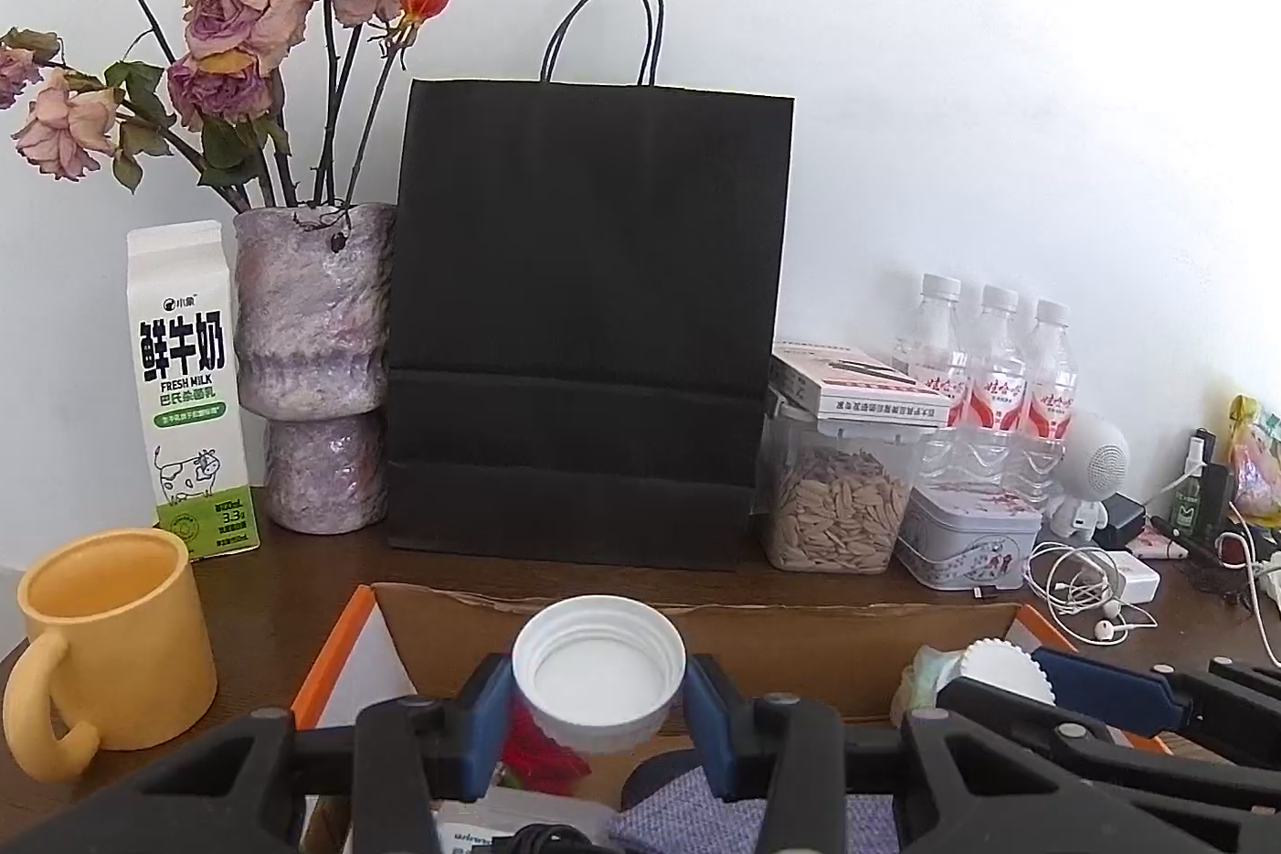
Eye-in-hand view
Which side of the frame, left or right, is free of the yellow mug?
right
If this shot were displayed mirrored, like a selfie preview, is the yellow mug on the right or left of the wide white lid?
right
If someone denied that the wide white lid is nearer the camera than the yellow mug, would they be right or wrong?
wrong
